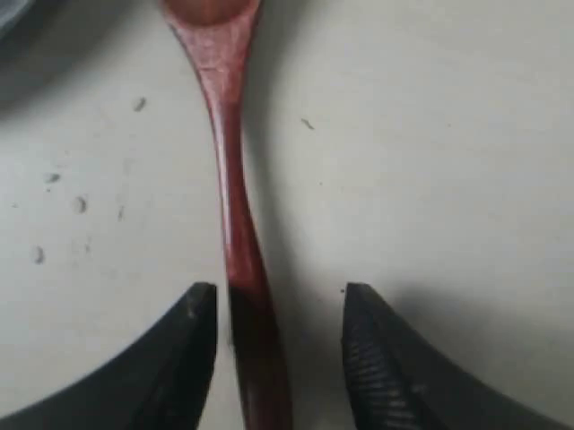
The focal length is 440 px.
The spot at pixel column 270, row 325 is 1.6 centimeters above the table.
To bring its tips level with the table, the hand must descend 1.6 centimeters.
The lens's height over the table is 13.7 centimeters.
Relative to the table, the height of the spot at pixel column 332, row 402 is 0.0 centimeters.
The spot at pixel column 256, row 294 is 1.7 centimeters above the table.
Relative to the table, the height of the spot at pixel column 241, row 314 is 1.8 centimeters.
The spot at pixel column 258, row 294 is 1.7 centimeters above the table.
